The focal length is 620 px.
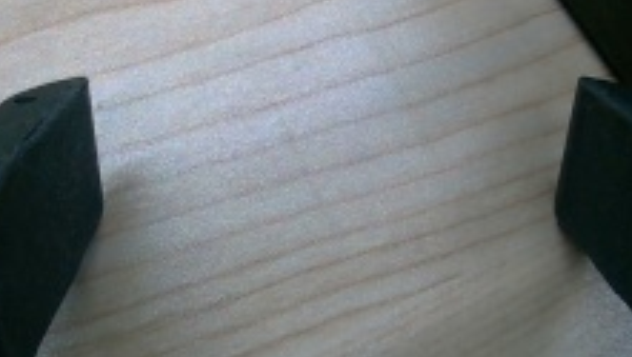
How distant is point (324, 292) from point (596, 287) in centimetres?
4.3

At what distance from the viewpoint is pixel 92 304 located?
9.6 centimetres

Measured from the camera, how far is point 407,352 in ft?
0.316

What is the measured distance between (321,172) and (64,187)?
43 mm

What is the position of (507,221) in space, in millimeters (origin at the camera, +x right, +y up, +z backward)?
(31, -7, -105)

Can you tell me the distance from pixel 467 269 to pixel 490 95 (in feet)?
0.106

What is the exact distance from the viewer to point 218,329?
9.6 centimetres

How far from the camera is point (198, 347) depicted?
9.5 centimetres

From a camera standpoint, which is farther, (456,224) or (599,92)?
(456,224)

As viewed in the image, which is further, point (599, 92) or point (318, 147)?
point (318, 147)

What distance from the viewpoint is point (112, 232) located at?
0.100 meters

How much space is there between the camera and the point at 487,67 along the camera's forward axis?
0.376ft

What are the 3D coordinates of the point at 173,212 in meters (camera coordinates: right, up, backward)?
(-0.024, -0.006, -0.102)

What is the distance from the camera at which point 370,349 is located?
0.096 meters

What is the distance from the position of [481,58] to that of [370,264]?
0.146 feet

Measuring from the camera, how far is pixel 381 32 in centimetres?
11.6

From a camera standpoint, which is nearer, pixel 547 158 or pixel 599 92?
pixel 599 92

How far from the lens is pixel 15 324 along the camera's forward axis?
0.069m

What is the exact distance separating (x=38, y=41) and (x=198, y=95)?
3.3 cm

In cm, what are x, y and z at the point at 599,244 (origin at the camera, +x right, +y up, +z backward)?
(3.7, -0.9, -8.5)
